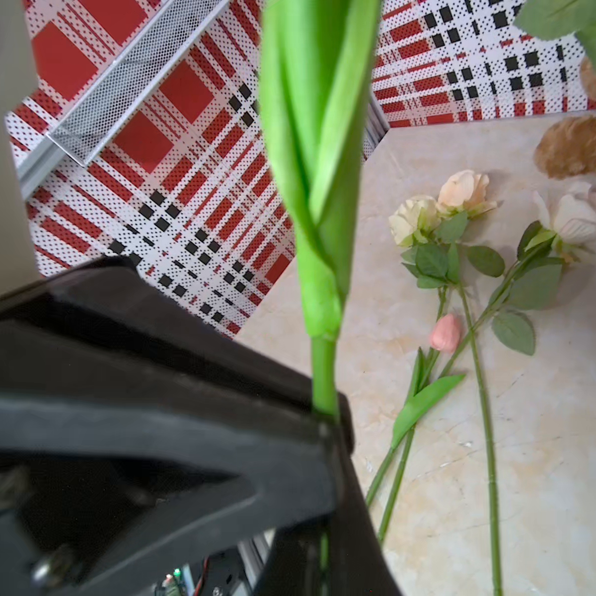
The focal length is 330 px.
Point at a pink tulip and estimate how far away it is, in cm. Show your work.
Position in the image: (447, 334)
Edge pixels: (439, 351), (455, 317)
Size in the image = √((455 - 439)² + (351 - 317)²) = 38 px
True size ≈ 4.3 cm
Distance = focal length · true size / size in the image = 330 · 4.3 / 38 = 37.3 cm
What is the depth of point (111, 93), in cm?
51.4
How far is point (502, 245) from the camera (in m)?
0.453
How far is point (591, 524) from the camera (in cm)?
26.9
